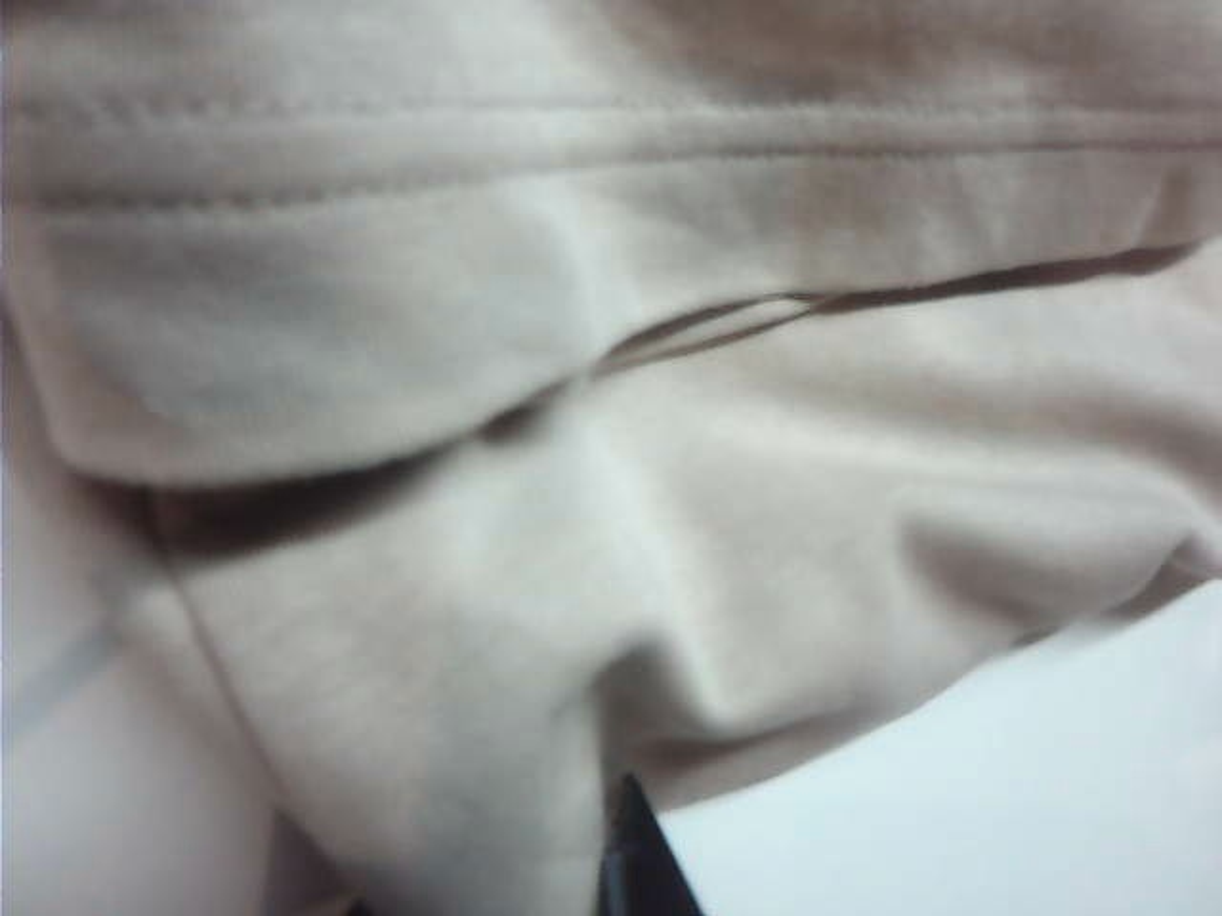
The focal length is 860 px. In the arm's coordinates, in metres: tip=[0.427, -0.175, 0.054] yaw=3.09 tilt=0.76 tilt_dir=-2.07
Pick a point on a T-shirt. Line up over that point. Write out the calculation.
T-shirt: pixel (629, 571)
Where the gripper would land: (542, 807)
Gap right in the picture: about 0.009 m
Gap up in the picture: about 0.025 m
Picture right, in the arm's axes = (cos(yaw), sin(yaw)) = (cos(3.09), sin(3.09)) = (-0.999, 0.052)
Picture up, in the arm's axes = (-sin(yaw), cos(yaw)) = (-0.052, -0.999)
Move = gap right * picture right + gap up * picture up = 0.009 * (-0.999, 0.052) + 0.025 * (-0.052, -0.999) = (-0.010, -0.025) m
Goal = tip + move = (0.427, -0.175) + (-0.010, -0.025) = (0.417, -0.200) m
Distance to move = sqrt((-0.010)^2 + (-0.025)^2) = 0.027 m
Already lined up (within 0.02 m)? 0.027 >= 0.02, so no
